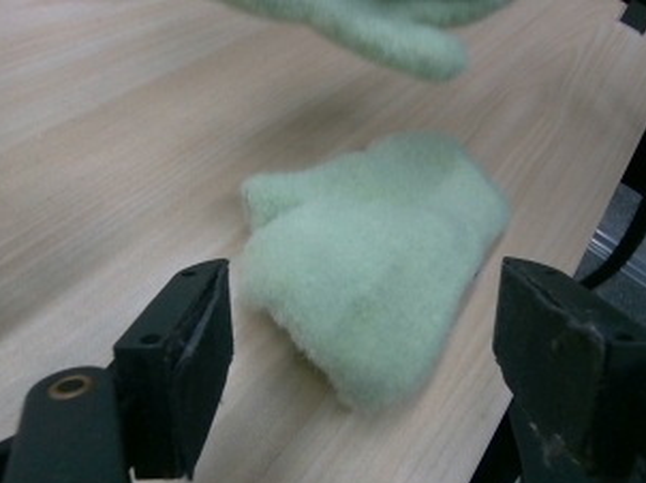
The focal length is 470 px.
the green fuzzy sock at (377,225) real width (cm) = 7.1
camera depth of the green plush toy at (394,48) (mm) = 150
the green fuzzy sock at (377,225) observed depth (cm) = 15.4
